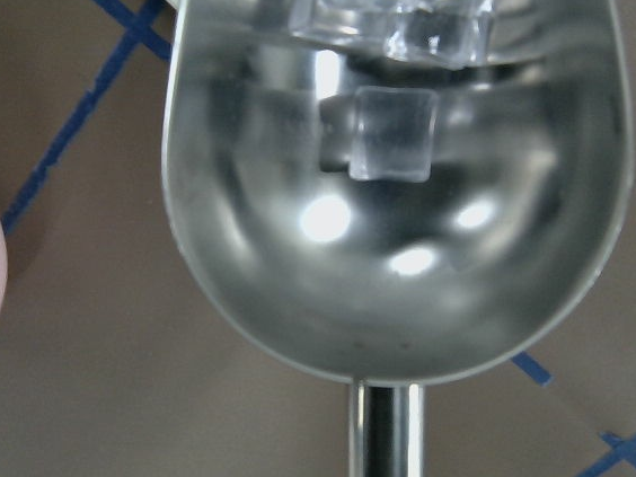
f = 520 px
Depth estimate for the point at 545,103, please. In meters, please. about 0.109m
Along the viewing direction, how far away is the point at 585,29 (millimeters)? about 108mm
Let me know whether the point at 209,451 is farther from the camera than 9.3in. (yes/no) yes
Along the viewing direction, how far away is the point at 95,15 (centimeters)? about 29.5cm
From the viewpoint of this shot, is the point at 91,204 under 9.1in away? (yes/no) no
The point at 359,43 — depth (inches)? about 4.3in
